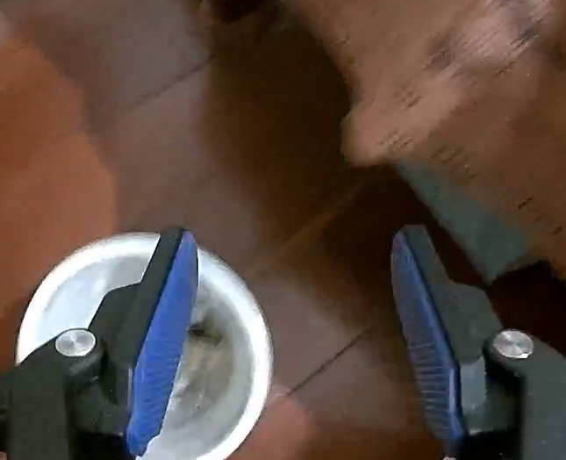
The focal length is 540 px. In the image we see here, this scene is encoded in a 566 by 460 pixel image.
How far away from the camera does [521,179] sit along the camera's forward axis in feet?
0.95

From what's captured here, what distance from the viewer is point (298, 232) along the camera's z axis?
0.60m

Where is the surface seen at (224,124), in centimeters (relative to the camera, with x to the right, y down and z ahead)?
(-6.9, -12.2, 61.5)

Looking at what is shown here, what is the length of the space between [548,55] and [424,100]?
67 mm

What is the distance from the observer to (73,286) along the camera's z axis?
15.93 inches

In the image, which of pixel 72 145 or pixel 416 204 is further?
pixel 416 204

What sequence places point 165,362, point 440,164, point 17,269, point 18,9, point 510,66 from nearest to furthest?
1. point 165,362
2. point 510,66
3. point 440,164
4. point 17,269
5. point 18,9

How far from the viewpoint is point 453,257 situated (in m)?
0.62

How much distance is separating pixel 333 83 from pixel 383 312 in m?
0.28

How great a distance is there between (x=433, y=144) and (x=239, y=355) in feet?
0.79

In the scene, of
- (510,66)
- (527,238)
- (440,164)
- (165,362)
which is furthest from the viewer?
(527,238)

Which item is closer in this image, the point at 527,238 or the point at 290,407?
the point at 527,238

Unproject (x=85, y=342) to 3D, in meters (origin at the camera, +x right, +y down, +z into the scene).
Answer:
(-0.031, 0.019, 0.082)

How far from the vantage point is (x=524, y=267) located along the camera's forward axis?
0.63 metres

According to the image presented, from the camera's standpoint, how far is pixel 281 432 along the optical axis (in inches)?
21.81

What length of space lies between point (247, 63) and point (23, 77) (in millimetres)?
281

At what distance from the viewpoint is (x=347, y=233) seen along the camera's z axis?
610 millimetres

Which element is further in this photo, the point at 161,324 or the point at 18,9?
the point at 18,9

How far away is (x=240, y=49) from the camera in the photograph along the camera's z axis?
2.089 ft

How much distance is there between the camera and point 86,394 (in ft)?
0.24

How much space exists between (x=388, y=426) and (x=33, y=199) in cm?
46.5

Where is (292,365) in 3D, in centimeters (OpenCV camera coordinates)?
(1.0, 14.8, 57.0)

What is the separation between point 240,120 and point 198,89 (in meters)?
0.06
